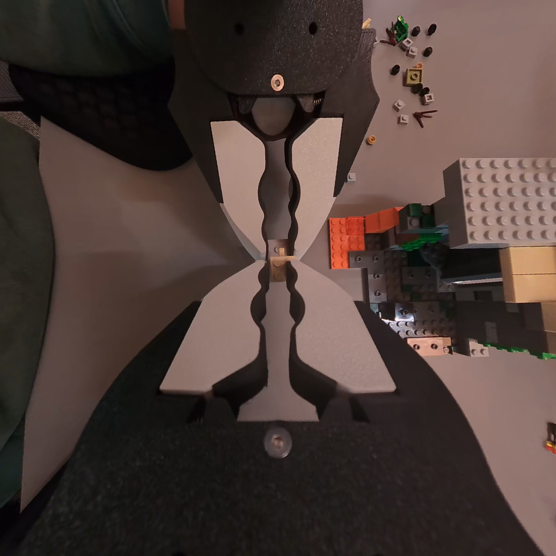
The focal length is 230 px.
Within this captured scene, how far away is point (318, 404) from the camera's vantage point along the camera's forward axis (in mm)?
73

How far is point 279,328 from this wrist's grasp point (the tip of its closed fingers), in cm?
8.7

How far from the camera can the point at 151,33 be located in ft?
0.541

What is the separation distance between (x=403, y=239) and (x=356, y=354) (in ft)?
0.473

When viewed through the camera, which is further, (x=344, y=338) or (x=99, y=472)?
(x=344, y=338)

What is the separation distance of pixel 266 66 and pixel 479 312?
226 mm

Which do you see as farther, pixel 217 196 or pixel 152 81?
pixel 152 81

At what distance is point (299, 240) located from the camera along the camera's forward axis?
15.5 cm

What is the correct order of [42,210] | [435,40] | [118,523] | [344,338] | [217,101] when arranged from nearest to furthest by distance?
[118,523]
[344,338]
[217,101]
[42,210]
[435,40]

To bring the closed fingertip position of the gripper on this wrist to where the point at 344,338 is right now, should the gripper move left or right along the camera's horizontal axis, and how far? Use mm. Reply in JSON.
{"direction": "right", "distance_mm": 22}

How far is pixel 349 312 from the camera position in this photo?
0.293ft

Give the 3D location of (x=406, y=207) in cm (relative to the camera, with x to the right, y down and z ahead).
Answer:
(8.3, -4.6, 15.2)

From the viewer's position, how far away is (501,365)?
0.216 meters

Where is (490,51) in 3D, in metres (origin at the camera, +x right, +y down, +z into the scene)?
(0.223, -0.237, 0.244)

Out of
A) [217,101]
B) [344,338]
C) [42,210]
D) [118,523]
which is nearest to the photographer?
[118,523]

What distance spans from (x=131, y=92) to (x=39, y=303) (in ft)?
0.646

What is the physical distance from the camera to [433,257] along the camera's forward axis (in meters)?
0.212

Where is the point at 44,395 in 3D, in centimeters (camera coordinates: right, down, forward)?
(-20.0, 10.1, 20.0)

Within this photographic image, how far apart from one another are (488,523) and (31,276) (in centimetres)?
28.2

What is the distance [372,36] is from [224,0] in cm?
6.3

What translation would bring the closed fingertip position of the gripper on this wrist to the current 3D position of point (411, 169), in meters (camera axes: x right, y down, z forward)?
(0.132, -0.099, 0.086)

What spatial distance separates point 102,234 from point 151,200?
0.054m

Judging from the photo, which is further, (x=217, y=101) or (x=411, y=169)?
(x=411, y=169)

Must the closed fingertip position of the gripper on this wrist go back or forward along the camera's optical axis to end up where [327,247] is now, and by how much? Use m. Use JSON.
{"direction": "forward", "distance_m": 0.076}

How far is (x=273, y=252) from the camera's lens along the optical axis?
0.170m

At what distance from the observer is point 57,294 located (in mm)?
208

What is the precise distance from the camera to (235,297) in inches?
3.83
